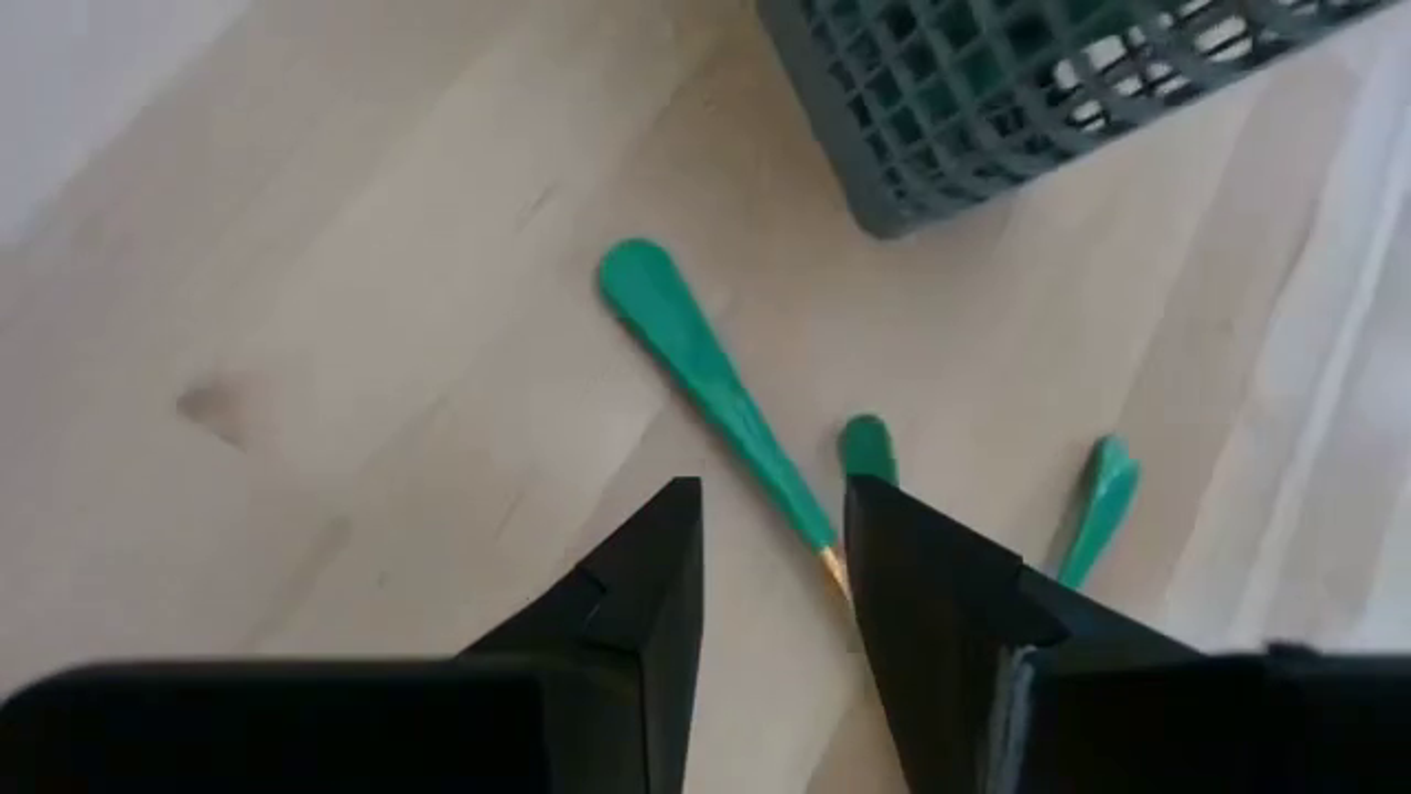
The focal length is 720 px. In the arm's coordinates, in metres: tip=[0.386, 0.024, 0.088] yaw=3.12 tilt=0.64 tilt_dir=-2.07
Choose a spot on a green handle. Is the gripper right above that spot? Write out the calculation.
Green handle: at (644, 287)
Going straight down, the gripper lands at: (632, 524)
Offset right in the image: about 0.000 m
Offset up in the image: about 0.064 m
Image right, in the arm's axes = (cos(yaw), sin(yaw)) = (cos(3.12), sin(3.12)) = (-1.000, 0.022)
Image up, in the arm's axes = (-sin(yaw), cos(yaw)) = (-0.022, -1.000)
Move = offset right * image right + offset up * image up = 0.000 * (-1.000, 0.022) + 0.064 * (-0.022, -1.000) = (-0.001, -0.064) m
Target = tip + move = (0.386, 0.024) + (-0.001, -0.064) = (0.385, -0.040) m
Length of the move = sqrt((-0.001)^2 + (-0.064)^2) = 0.064 m
Lined up (within 0.02 m)? 0.064 >= 0.02, so no
